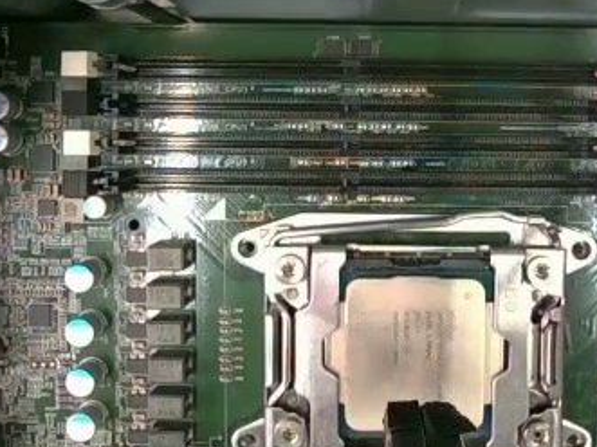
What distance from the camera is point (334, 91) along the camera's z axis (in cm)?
19.7

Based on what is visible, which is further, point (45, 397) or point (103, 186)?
point (45, 397)

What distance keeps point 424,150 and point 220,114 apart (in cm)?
5.7

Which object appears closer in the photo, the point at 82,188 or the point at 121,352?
the point at 82,188

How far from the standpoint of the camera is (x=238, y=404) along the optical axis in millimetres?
212

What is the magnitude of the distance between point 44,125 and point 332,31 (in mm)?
85

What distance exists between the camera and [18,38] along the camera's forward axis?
0.671 feet

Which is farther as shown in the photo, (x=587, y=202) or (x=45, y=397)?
(x=45, y=397)

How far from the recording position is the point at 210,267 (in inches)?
8.16

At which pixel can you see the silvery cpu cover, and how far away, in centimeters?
(291, 341), 20.3 centimeters

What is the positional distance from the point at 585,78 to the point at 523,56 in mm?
18

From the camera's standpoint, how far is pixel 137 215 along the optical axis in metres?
0.207

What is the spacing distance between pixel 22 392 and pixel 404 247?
11.6 cm

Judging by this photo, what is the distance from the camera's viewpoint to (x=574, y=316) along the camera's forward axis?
200 mm

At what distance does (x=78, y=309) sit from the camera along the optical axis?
0.697ft

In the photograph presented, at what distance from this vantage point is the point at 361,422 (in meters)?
0.201

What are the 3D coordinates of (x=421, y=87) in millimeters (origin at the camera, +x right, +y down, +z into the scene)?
(34, -38, 194)

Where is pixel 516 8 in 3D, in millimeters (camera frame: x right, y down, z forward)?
(55, -54, 173)
